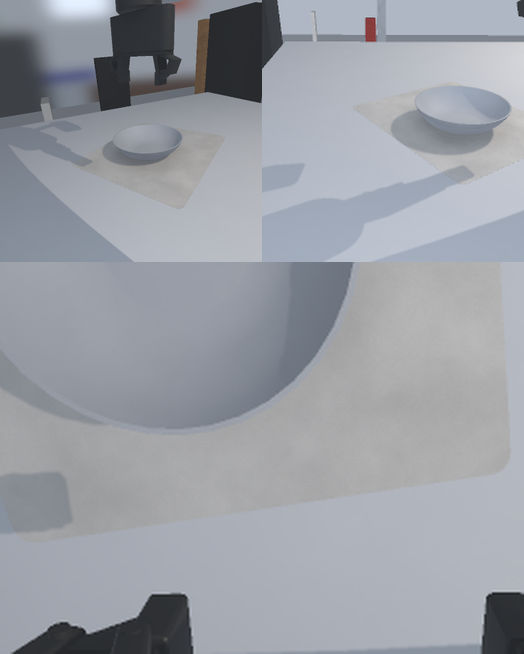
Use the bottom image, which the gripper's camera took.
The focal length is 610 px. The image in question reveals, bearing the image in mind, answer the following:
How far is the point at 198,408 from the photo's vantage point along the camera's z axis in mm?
306

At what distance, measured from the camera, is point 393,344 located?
0.317 metres

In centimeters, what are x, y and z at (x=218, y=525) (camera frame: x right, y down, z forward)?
(-2.5, 4.0, 35.9)

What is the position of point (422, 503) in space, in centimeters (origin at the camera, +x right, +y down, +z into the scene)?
(9.3, 2.6, 33.9)

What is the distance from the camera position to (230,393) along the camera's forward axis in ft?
1.002

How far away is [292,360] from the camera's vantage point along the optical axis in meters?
0.293

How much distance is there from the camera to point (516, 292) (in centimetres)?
30.2

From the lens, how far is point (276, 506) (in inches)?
13.79

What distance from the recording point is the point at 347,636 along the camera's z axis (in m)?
0.370

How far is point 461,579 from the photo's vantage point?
350 millimetres

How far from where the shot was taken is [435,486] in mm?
335
